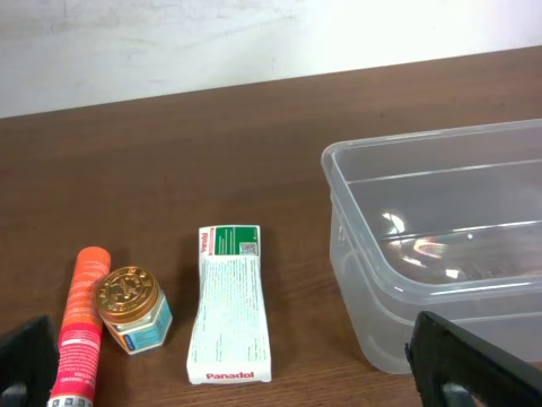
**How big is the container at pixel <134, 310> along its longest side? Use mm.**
around 60mm

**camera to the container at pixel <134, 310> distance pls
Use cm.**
around 23.1cm

